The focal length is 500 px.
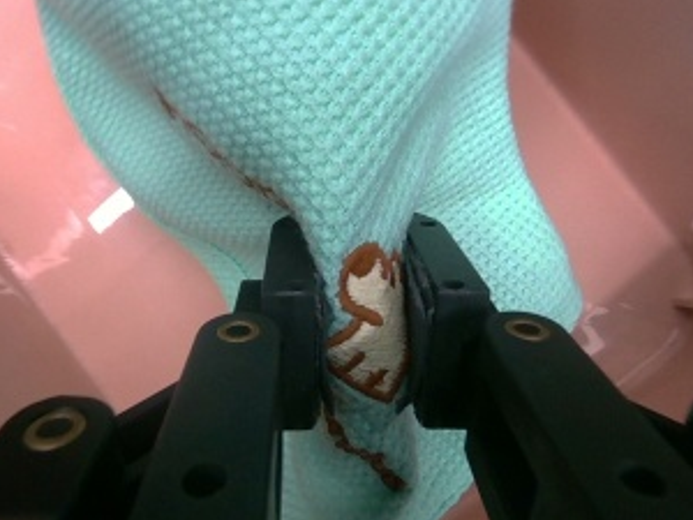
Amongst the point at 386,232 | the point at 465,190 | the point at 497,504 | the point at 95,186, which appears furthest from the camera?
the point at 95,186

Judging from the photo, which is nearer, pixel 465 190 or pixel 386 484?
pixel 386 484

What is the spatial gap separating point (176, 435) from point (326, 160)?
0.164 feet

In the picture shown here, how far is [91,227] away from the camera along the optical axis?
0.16 metres

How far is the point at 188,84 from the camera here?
0.09 m

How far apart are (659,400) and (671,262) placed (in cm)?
4.5

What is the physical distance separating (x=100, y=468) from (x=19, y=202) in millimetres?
142

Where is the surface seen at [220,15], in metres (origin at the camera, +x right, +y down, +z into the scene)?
(-0.021, -0.040, 0.081)

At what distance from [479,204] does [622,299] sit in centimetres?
7.4

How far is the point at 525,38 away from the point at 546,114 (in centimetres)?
2.5

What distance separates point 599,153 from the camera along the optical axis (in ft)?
0.55

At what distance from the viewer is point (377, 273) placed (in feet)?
0.30

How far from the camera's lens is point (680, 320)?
0.17 meters

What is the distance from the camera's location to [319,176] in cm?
8.6

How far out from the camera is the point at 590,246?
0.555ft

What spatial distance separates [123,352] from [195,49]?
0.12m

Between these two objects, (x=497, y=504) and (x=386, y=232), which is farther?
(x=386, y=232)

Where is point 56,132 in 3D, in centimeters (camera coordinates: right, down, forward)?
(-9.7, -4.3, 16.2)

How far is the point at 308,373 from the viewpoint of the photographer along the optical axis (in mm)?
84

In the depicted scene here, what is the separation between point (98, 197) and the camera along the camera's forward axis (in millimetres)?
163

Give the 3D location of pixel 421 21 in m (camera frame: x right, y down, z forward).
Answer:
(0.013, -0.041, 0.088)

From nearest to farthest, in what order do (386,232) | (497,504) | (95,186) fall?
(497,504)
(386,232)
(95,186)

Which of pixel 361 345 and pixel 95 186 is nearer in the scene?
pixel 361 345
